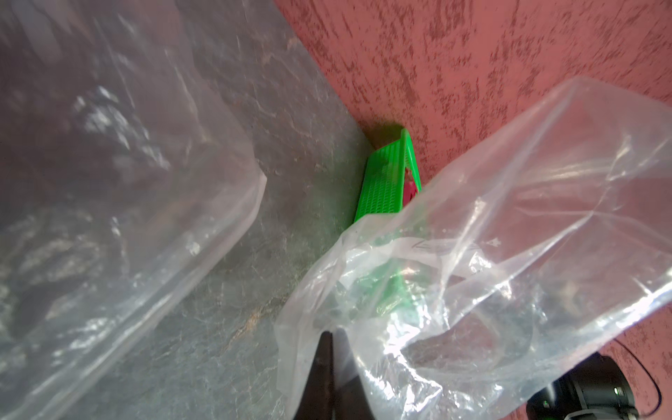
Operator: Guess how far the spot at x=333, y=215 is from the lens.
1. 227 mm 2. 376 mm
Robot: 2
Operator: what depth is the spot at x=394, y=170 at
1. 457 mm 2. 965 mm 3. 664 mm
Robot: 1
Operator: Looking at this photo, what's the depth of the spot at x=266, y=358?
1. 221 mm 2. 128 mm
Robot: 1
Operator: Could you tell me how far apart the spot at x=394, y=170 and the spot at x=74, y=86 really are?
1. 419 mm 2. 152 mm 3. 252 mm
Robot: 1
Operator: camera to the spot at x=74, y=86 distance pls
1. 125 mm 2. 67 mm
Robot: 1
